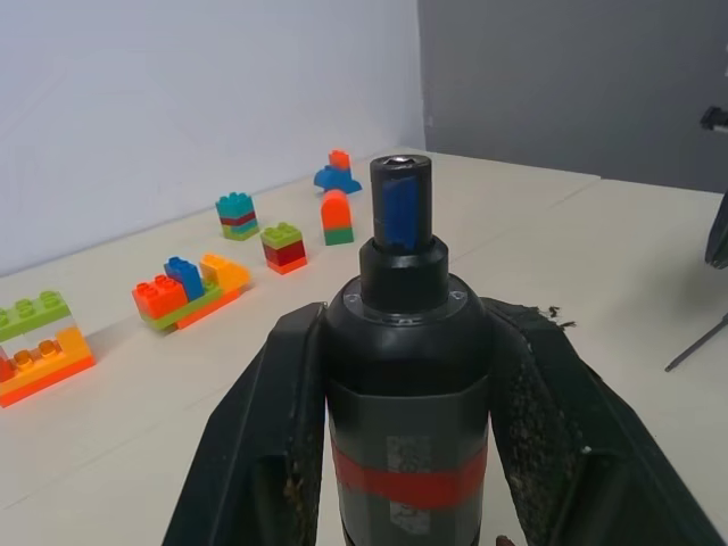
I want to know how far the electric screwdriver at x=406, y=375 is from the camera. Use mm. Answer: 75 mm.
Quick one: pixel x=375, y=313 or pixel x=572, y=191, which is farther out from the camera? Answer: Pixel x=572, y=191.
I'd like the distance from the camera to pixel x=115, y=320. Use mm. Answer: 391 mm.
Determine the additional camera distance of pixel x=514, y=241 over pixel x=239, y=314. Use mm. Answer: 59 mm.
